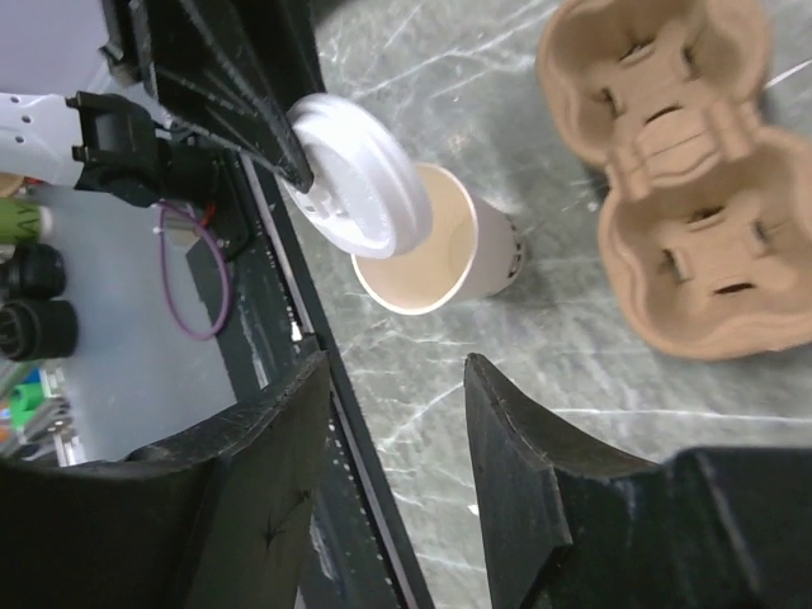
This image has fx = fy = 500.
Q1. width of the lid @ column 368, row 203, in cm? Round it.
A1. Somewhere near 8 centimeters.

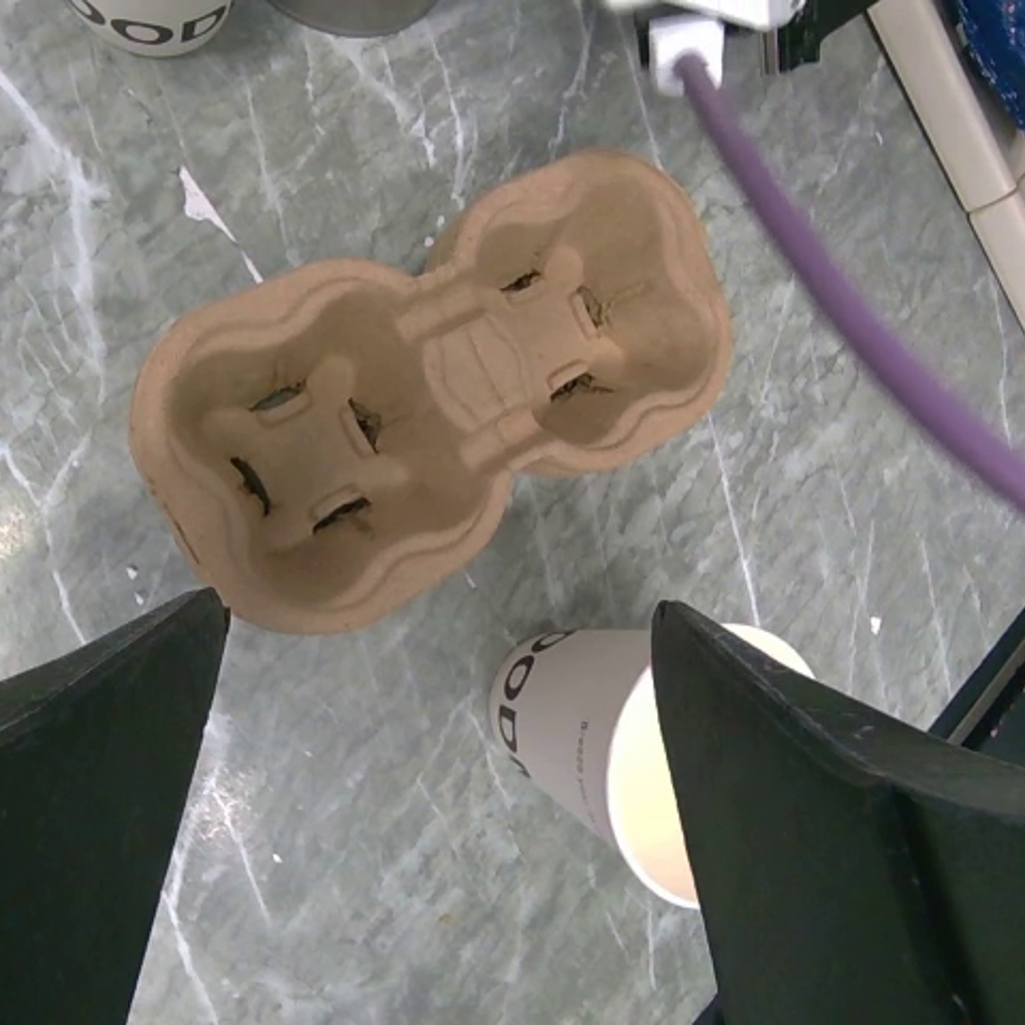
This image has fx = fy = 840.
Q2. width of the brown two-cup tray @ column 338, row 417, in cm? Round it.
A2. Somewhere near 9 centimeters.

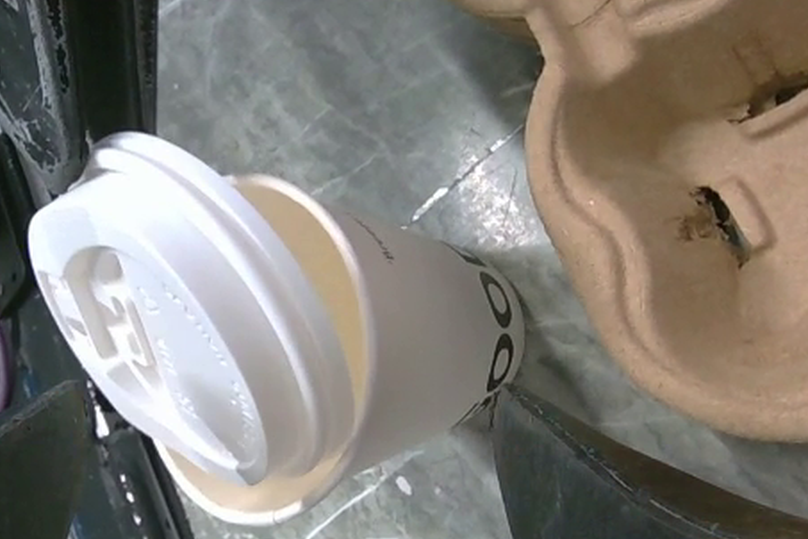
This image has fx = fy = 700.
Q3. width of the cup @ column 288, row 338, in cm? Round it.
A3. Somewhere near 8 centimeters.

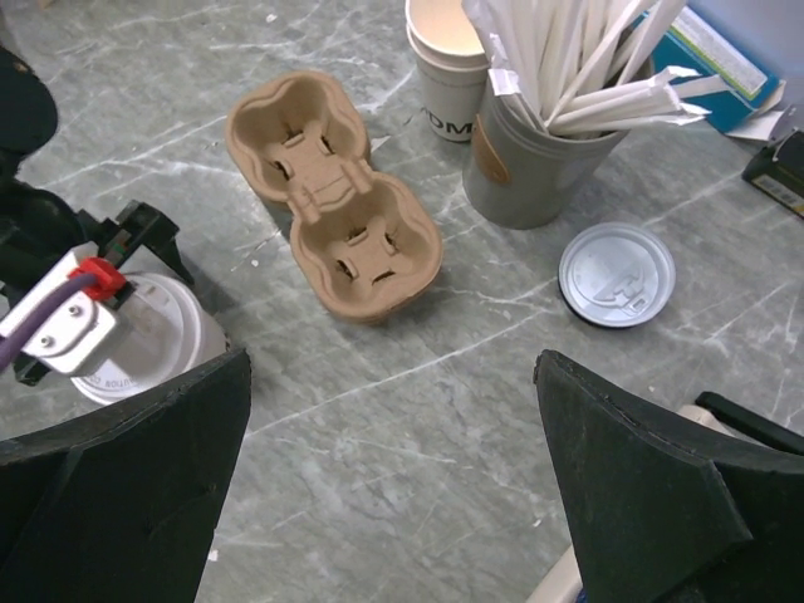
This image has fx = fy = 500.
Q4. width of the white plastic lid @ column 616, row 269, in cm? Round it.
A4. Somewhere near 9 centimeters.

